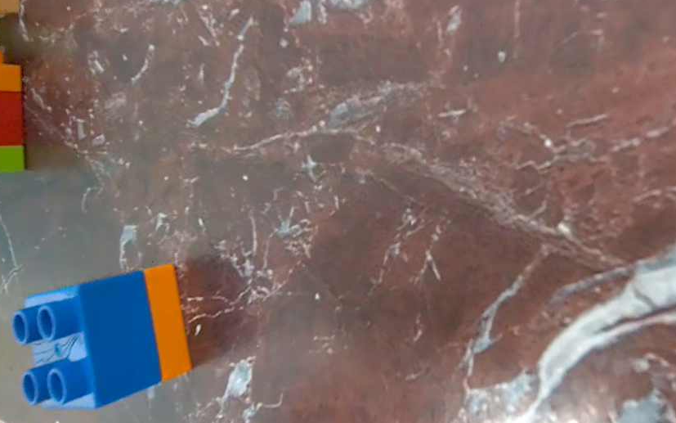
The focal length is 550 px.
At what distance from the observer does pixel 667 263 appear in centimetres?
9.2

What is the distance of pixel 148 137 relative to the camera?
0.624 feet

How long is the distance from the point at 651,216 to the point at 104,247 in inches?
7.21

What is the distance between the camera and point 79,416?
0.772 ft

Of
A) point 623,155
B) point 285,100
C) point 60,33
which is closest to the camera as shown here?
point 623,155

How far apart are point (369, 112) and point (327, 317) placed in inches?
2.01

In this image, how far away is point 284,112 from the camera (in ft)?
0.492

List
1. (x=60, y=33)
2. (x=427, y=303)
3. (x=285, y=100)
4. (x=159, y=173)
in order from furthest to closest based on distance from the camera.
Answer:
(x=60, y=33), (x=159, y=173), (x=285, y=100), (x=427, y=303)

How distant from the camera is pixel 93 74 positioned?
0.207m

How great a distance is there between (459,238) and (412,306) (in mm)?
20

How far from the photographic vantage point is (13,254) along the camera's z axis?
0.258m

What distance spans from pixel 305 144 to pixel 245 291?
0.046m

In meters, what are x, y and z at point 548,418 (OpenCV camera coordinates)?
(0.044, 0.040, 0.110)

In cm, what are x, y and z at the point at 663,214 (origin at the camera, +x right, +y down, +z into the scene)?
(5.9, 0.1, 9.1)

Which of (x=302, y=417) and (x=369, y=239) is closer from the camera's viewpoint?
(x=369, y=239)

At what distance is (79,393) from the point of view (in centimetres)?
16.7

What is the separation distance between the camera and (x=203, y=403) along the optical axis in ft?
0.606

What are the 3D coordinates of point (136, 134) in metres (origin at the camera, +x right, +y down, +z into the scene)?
(-0.064, -0.024, 0.194)

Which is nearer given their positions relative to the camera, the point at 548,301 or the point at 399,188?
the point at 548,301

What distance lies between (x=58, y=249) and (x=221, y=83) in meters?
0.110

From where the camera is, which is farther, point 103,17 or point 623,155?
point 103,17

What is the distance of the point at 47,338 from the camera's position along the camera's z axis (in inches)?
6.61
